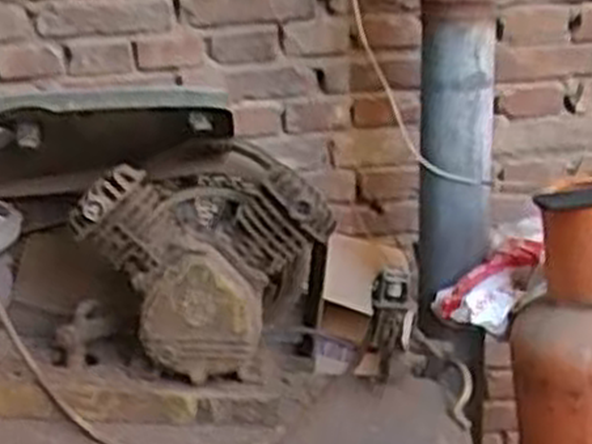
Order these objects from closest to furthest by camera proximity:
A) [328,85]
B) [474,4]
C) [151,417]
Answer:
[151,417] < [474,4] < [328,85]

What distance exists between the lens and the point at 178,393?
4.187ft

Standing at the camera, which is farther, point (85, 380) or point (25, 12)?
point (25, 12)

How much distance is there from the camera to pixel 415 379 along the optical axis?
1357 mm

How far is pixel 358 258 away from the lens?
5.701 feet

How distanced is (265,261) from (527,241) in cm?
41.2

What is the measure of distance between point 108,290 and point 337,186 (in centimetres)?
44.6

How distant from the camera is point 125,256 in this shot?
4.186 feet

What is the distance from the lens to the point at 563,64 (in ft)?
5.31

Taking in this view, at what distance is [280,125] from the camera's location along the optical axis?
167.2cm

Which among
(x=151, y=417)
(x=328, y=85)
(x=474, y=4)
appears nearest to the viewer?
(x=151, y=417)

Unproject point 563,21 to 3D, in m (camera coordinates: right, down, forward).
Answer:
(0.437, -0.329, 1.611)

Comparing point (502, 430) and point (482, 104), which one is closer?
point (482, 104)

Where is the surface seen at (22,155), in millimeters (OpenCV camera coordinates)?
(-440, -108, 1493)

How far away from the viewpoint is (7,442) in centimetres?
125.1

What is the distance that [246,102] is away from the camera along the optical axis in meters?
1.66

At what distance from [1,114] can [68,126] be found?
0.616 ft

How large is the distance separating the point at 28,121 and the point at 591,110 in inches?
36.77

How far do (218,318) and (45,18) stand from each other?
71.1cm

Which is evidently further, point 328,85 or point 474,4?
point 328,85

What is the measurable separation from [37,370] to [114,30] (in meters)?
0.64

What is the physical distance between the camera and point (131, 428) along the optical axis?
1.26 metres

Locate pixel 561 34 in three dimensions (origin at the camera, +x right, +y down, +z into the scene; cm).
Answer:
(44.0, -31.3, 163.8)
